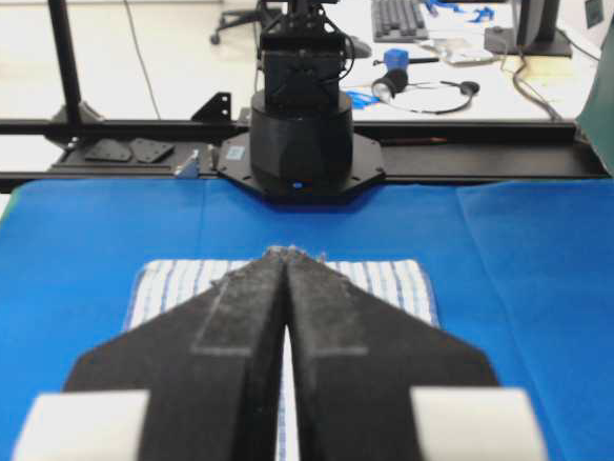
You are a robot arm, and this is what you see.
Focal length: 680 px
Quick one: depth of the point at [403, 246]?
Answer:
0.699 m.
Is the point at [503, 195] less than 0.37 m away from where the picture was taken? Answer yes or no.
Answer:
No.
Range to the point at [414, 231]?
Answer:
0.727 m.
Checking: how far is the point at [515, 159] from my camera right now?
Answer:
0.890 m.
